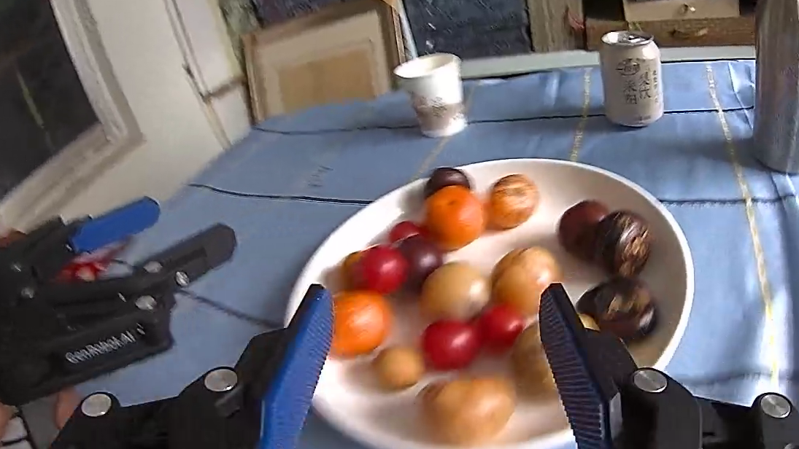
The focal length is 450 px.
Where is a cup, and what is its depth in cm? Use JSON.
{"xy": [429, 79], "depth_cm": 48.5}
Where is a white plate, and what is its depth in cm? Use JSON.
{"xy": [384, 421], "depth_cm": 21.3}
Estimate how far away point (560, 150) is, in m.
0.431
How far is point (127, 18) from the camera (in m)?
1.137
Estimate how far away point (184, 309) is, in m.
0.361
